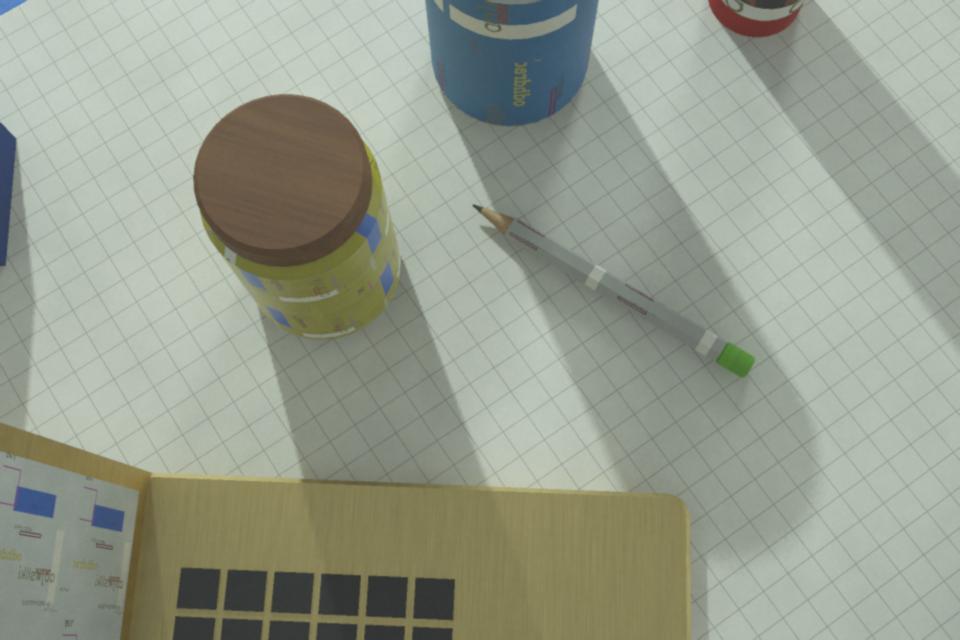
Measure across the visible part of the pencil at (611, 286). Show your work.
Real size ≈ 14.0 cm
Endpoints: (473, 206), (750, 368)
Apparent size = sqrt((750 - 473)^2 + (368 - 206)^2) = 321 px
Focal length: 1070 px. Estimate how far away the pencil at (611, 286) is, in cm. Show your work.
Depth = focal length * real size / apparent size = 1070 * 14.0 / 321 = 46.7 cm
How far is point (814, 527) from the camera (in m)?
0.446
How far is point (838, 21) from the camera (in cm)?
51.2
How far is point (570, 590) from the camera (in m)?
0.429
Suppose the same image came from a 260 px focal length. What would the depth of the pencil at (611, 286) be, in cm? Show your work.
Depth = focal length * real size / apparent size = 260 * 14.0 / 321 = 11.3 cm
